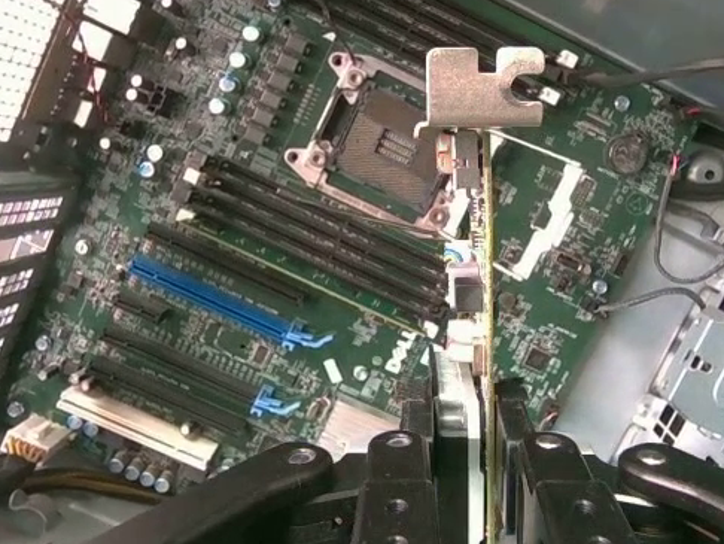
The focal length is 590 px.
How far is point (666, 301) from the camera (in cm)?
34.3
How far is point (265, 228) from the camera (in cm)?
31.3
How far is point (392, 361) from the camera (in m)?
0.33
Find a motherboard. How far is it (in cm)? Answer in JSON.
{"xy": [251, 297], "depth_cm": 31.8}
